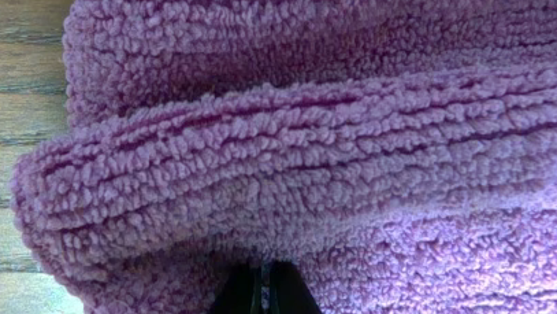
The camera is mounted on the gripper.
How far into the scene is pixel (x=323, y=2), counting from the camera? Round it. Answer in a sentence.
In camera coordinates, pixel (x=323, y=2) has a depth of 7 cm.
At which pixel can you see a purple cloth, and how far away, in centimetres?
(x=396, y=152), 7 cm
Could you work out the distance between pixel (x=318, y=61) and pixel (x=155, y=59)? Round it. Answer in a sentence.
The direct distance between pixel (x=318, y=61) and pixel (x=155, y=59) works out to 3 cm.
